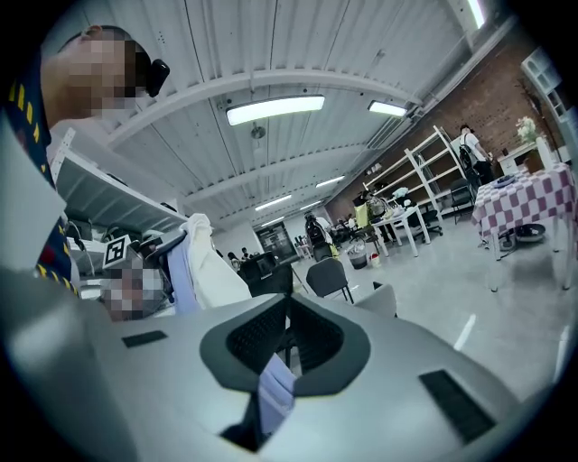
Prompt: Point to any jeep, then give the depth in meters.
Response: not found

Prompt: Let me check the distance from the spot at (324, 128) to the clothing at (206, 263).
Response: 3.17 metres

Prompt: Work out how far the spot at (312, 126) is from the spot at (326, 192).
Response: 3.11 metres

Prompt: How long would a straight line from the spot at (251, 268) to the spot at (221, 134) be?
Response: 1.94 metres

